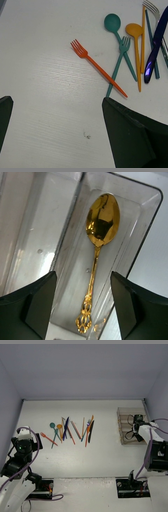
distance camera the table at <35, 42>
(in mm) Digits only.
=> 389
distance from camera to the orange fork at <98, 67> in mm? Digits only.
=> 372
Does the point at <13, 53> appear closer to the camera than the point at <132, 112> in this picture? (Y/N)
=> N
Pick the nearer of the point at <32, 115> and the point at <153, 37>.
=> point at <32, 115>
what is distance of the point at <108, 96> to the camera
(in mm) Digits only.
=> 362
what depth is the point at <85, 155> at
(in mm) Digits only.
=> 327
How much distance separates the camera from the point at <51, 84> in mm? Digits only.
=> 361
